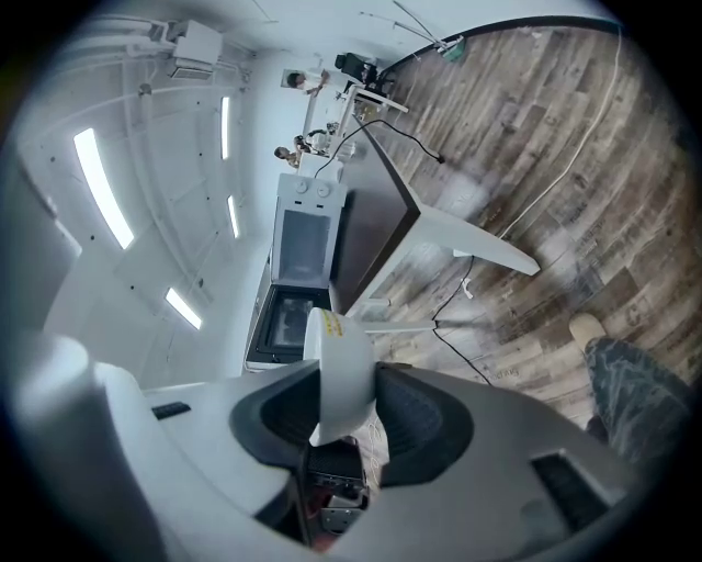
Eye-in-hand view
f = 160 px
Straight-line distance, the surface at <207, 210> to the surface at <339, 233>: 431 cm.
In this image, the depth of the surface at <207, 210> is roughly 297 cm.
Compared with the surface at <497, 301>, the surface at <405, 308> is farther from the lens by 75 cm.
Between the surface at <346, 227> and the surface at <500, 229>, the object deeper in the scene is the surface at <500, 229>.
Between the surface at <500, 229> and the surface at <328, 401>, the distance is 103 cm.
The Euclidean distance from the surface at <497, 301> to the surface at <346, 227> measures 81 cm.
